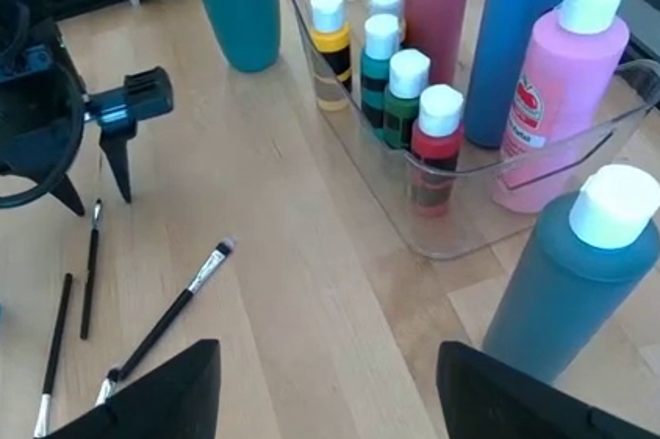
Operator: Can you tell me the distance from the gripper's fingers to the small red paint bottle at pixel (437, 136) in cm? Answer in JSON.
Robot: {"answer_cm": 26.8}
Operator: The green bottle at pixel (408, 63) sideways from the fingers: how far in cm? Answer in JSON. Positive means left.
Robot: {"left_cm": -7.2}
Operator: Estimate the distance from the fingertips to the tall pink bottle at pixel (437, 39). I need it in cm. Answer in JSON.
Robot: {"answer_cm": 39.1}
